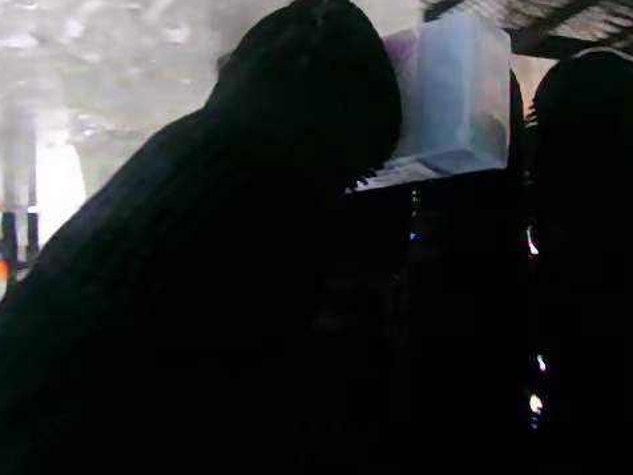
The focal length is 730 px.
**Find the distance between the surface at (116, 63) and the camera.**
The depth of the surface at (116, 63) is 17.3 in.

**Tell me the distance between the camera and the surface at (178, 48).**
The camera is separated from the surface at (178, 48) by 16.6 in.

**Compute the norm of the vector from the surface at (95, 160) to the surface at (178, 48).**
The straight-line distance between the surface at (95, 160) and the surface at (178, 48) is 12.0 in.

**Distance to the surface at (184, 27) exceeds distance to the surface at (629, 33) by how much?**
The difference in camera distance, the surface at (184, 27) minus the surface at (629, 33), is 5.8 in.

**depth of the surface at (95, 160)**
From the viewpoint of this photo, the surface at (95, 160) is 27.7 in away.

